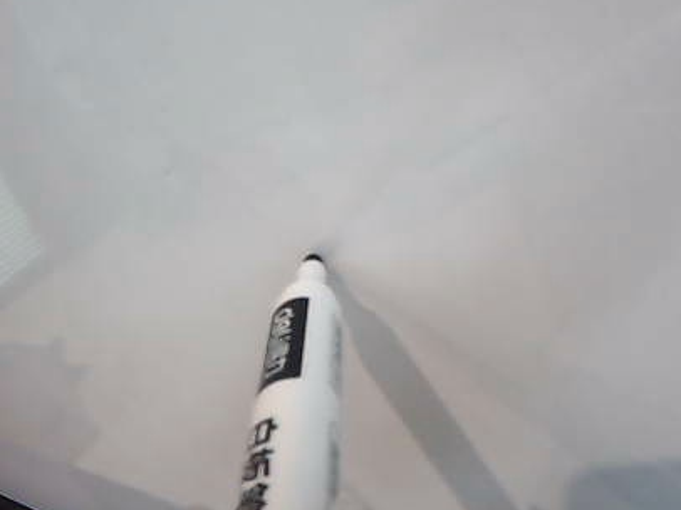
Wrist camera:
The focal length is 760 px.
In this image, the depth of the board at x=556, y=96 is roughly 13 cm.
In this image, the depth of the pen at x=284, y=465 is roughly 12 cm.
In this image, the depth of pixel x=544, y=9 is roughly 12 cm.
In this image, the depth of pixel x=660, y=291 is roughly 14 cm.
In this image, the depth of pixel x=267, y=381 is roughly 14 cm.
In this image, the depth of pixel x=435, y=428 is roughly 20 cm.
